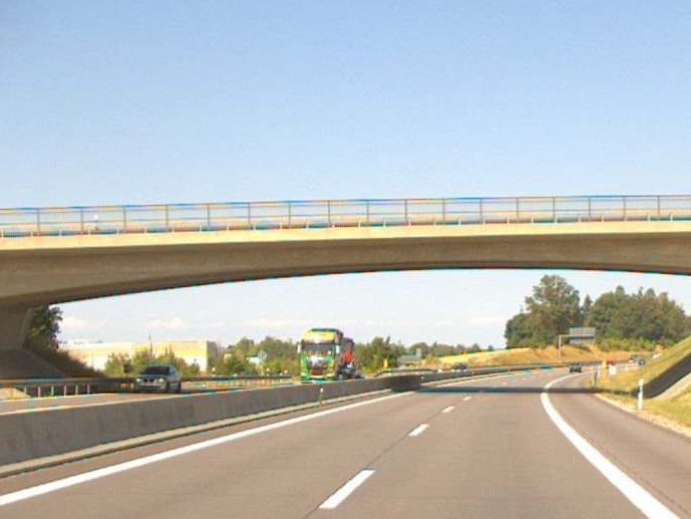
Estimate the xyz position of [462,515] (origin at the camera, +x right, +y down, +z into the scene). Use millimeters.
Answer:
(1187, 2473, 16334)

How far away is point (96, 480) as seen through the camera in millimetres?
20812

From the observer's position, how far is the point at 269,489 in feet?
63.4

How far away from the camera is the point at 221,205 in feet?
259

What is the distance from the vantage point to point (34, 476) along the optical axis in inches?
853

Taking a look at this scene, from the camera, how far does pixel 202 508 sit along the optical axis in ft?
56.0

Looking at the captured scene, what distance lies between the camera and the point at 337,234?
79967 mm

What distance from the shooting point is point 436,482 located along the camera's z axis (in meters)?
20.8

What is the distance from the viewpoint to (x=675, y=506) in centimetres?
1727

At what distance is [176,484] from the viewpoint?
67.0 ft
